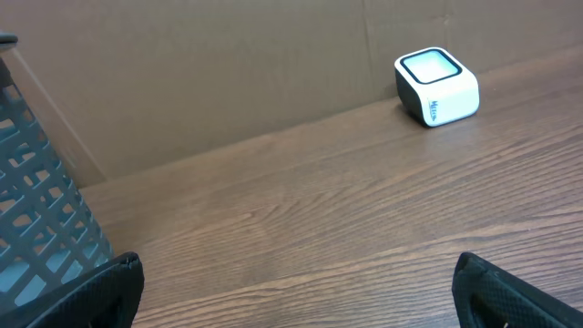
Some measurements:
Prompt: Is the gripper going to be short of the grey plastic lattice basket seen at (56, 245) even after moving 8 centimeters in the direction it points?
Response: Yes.

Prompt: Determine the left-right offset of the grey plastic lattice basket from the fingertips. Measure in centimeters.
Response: 22.2 centimeters to the left or so.

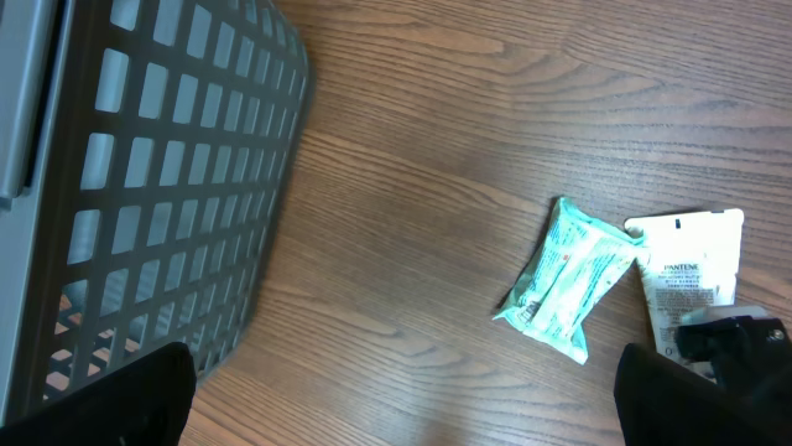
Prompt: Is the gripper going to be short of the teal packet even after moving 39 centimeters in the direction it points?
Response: No.

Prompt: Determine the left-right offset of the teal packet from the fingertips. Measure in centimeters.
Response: 15.7 centimeters to the right or so.

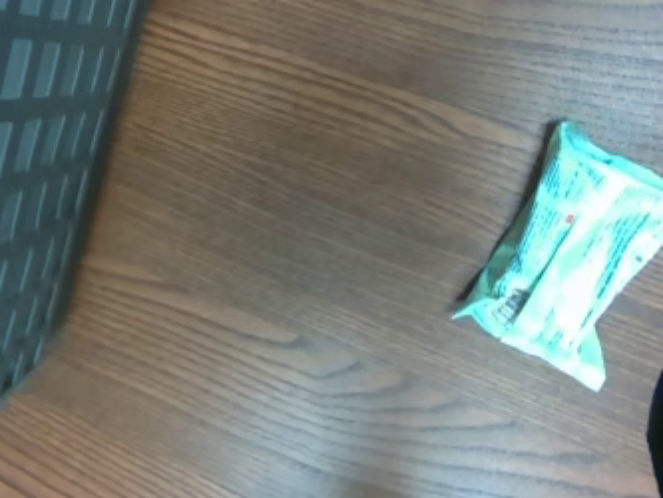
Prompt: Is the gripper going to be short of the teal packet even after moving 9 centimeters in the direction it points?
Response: Yes.

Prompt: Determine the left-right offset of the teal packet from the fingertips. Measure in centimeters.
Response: 15.7 centimeters to the right or so.

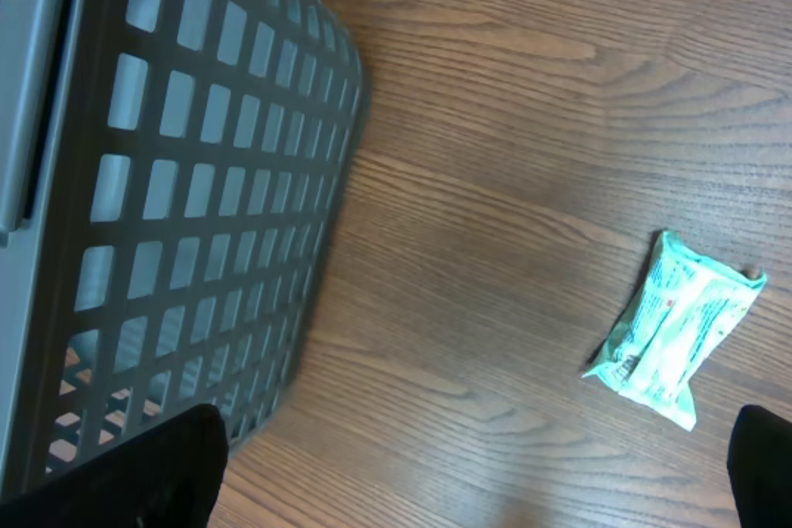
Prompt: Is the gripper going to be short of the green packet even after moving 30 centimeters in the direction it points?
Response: No.

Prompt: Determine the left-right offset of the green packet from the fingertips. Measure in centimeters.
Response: 16.1 centimeters to the right or so.

